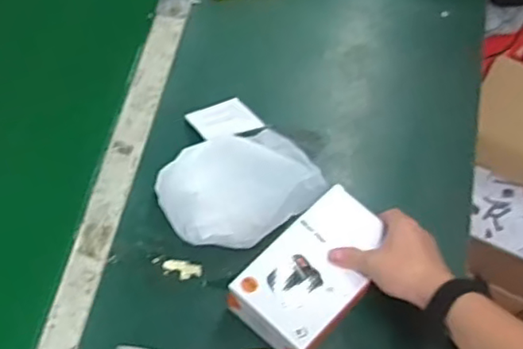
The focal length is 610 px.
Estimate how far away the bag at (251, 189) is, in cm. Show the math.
Endpoints: (173, 231), (296, 146)
Actual size ≈ 16.7 cm
Size in the image = √((296 − 173)² + (231 − 146)²) = 150 px
Depth = focal length × actual size ÷ size in the image = 610 × 16.7 ÷ 150 = 67.9 cm
